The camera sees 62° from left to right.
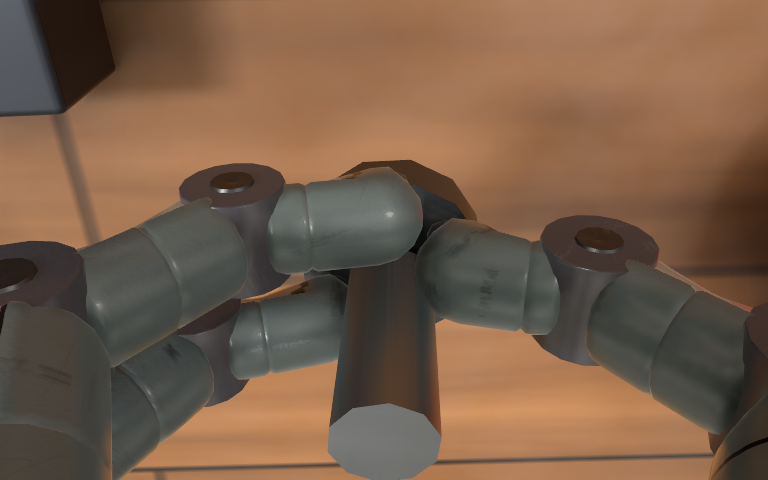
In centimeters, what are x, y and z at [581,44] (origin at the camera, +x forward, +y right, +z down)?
(17.4, 5.4, -5.3)

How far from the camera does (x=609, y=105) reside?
18.3 centimetres

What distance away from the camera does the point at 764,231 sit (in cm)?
20.5

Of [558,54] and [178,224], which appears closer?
[178,224]

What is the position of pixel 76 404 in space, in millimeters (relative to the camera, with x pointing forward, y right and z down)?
(61, -29, 16)

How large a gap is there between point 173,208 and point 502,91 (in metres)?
0.114

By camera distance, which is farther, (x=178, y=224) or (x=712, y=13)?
(x=712, y=13)

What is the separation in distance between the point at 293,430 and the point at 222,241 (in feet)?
0.569

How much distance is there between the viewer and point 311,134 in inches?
7.28

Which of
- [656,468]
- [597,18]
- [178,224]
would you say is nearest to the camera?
[178,224]

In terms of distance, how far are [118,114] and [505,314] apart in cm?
13.2

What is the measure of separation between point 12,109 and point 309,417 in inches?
5.90

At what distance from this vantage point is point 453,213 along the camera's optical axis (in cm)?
11.8

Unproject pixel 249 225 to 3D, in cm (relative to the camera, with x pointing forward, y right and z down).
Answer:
(9.3, -2.0, -0.2)

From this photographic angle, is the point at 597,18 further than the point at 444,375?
No

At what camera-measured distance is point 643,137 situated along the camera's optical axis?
0.616 feet

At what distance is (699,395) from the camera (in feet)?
0.277

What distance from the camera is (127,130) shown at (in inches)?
7.20

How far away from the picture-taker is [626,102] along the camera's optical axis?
18.2 cm

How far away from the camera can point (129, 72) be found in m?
0.174

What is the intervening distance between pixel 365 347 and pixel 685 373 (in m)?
0.044

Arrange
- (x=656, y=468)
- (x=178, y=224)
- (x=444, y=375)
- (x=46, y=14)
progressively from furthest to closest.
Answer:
(x=656, y=468)
(x=444, y=375)
(x=46, y=14)
(x=178, y=224)
